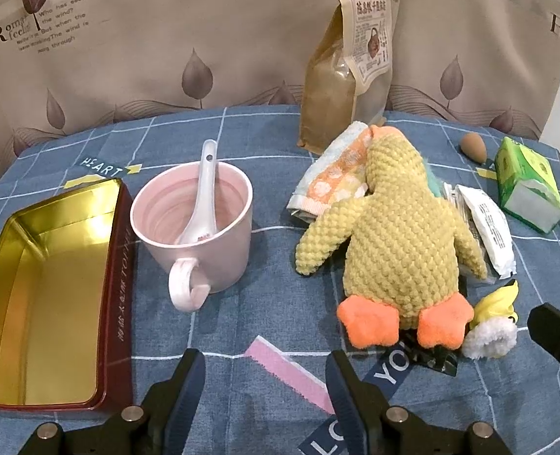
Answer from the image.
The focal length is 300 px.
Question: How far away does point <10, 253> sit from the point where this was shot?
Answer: The depth is 9.7 inches.

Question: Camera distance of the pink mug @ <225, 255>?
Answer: About 8.4 inches from the camera.

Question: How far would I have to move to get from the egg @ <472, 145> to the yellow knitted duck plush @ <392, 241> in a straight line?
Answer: Somewhere around 12.9 inches.

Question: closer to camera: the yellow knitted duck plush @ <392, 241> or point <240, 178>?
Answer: The yellow knitted duck plush @ <392, 241> sits closer.

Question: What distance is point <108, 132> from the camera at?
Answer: 17.6 inches.

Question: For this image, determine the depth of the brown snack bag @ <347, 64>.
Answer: Looks like 10.9 inches.

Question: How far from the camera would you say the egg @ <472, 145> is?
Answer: 15.3 inches.

